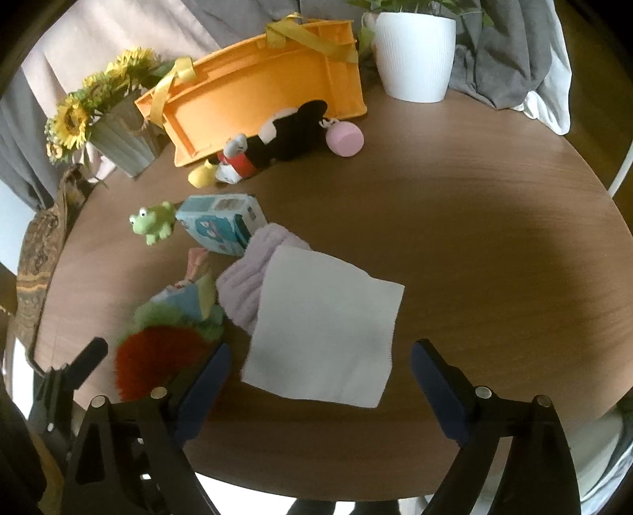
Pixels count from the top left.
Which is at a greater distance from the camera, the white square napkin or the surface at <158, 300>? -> Between the white square napkin and the surface at <158, 300>, the one lying at greater depth is the surface at <158, 300>.
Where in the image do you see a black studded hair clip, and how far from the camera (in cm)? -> I can't spot any black studded hair clip.
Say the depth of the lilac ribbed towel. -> The depth at the lilac ribbed towel is 11.8 centimeters.
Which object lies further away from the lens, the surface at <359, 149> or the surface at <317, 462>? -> Given the surface at <359, 149> and the surface at <317, 462>, the farther one from the lens is the surface at <359, 149>.
